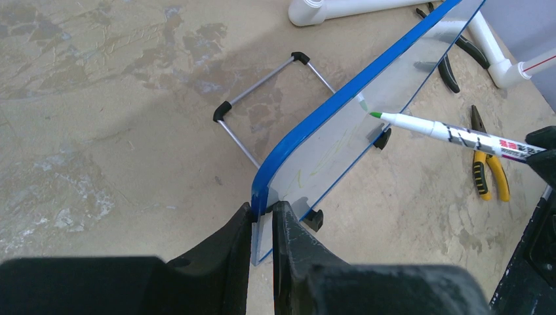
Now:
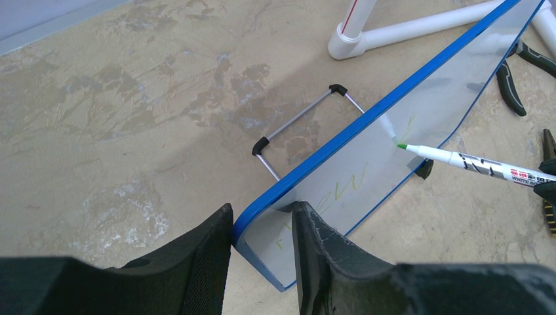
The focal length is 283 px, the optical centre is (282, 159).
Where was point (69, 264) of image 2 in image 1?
on the gripper
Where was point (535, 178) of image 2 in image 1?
moved
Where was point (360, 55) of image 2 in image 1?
[319, 24]
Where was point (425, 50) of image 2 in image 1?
[378, 26]
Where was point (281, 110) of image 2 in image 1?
[241, 75]
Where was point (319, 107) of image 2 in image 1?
[281, 74]
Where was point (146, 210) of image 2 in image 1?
[82, 187]
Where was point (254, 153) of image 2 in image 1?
[216, 119]
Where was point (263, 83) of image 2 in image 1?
[220, 45]
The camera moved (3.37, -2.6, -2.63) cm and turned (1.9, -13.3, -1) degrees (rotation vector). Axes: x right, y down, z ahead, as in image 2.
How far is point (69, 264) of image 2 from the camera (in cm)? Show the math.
Same point in image 1: it moves with the camera, so can't triangulate
Depth ≈ 3.3 cm
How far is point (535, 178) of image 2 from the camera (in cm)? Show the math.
Same point in image 1: it moved, so can't triangulate
Depth ≈ 16.6 cm
